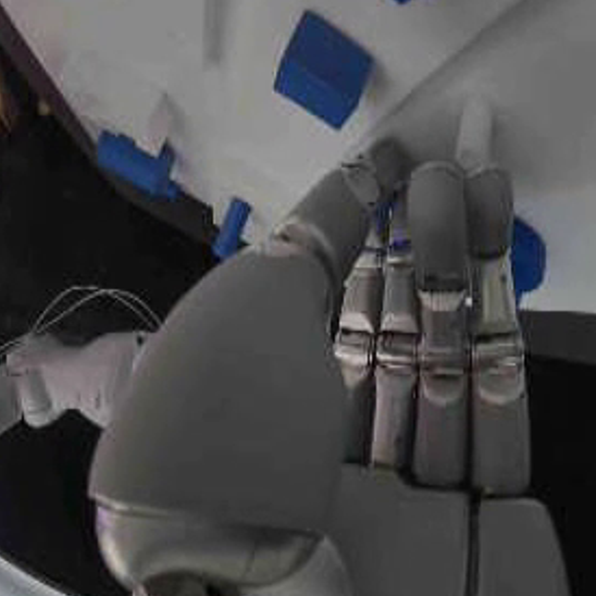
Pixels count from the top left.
| pixel (438, 142) depth | 9.1 cm |
| farther object (pixel (562, 275) | pixel (281, 185)) | pixel (281, 185) |
| depth to pixel (218, 48) | 9.7 cm |
| greater camera distance (pixel (470, 151), pixel (270, 188)) | pixel (270, 188) |
| pixel (423, 149) camera distance | 9.7 cm |
| pixel (438, 142) → pixel (218, 48) length | 8.8 cm |
